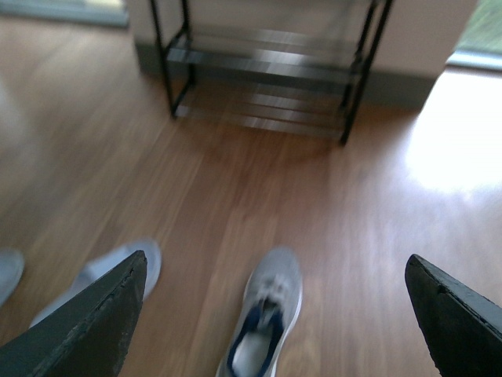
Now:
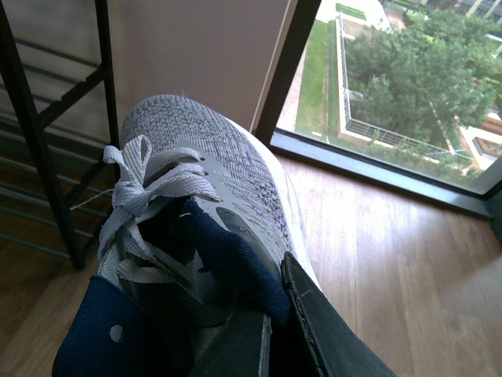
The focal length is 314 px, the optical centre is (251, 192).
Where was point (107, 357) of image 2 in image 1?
on the gripper
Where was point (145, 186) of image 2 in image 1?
moved
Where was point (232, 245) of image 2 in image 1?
on the gripper
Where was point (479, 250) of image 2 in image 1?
out of view
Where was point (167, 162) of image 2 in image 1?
moved
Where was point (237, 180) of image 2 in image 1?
moved
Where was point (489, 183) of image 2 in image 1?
out of view
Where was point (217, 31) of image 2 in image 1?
out of view
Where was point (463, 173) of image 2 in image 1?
out of view
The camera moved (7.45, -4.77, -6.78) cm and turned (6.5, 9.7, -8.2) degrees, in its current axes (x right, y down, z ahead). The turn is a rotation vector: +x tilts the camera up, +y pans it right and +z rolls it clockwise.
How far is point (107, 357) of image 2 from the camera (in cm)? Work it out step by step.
In image 1: it moves with the camera, so can't triangulate
Depth ≈ 9.2 cm
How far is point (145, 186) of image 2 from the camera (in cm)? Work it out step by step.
In image 1: it moved, so can't triangulate
Depth ≈ 12.1 cm
